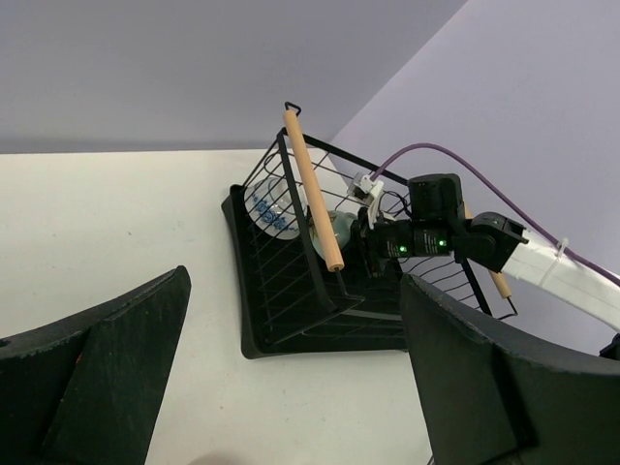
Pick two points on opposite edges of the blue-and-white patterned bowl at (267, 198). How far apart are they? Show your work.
Real size ≈ 9.9 cm
Edges: (262, 180), (277, 238)
Size in pixels = sqrt((277 - 262)^2 + (238 - 180)^2) = 60 px
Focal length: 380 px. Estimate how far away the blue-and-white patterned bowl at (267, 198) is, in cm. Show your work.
Distance = focal length * real size / size in pixels = 380 * 9.9 / 60 = 62.7 cm
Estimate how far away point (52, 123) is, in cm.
50.5
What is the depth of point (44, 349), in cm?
7.2
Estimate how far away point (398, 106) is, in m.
0.91
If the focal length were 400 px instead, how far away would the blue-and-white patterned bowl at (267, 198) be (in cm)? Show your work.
Distance = focal length * real size / size in pixels = 400 * 9.9 / 60 = 66.0 cm
